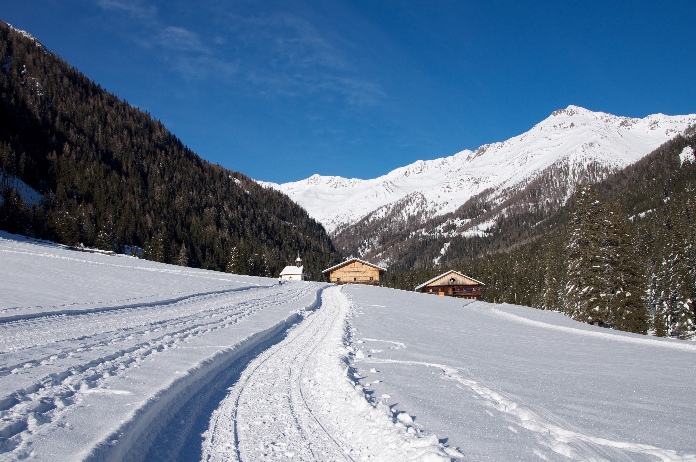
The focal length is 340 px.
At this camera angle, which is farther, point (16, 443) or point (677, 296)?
point (677, 296)

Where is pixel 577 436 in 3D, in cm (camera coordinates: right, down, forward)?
(253, 226, 377)

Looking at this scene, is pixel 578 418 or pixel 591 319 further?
pixel 591 319

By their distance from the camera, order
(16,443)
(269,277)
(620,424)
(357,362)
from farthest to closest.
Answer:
(269,277) > (357,362) > (620,424) > (16,443)

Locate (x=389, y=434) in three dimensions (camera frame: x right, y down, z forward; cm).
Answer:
(48, 231, 390)

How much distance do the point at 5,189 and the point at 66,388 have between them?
283 feet

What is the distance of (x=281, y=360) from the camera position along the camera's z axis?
774 centimetres

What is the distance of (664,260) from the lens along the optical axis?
1901 inches

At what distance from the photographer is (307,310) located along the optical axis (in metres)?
17.9

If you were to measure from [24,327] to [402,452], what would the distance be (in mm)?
11461

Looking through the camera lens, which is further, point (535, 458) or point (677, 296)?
point (677, 296)

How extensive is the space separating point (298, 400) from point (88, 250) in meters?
67.1

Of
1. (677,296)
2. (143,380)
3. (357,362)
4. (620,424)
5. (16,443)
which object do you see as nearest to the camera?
(16,443)

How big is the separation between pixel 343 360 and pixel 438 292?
179ft

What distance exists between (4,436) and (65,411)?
0.72 meters

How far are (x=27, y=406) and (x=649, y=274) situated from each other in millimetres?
81199

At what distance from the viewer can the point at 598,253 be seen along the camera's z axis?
2559 cm

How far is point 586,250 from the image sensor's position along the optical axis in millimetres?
26359

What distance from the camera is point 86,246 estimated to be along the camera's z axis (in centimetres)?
6525

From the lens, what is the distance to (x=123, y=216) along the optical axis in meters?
76.1

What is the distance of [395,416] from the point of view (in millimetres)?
4355

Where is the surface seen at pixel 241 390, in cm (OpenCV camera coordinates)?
(-179, 268, 574)

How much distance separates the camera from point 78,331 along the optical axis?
366 inches
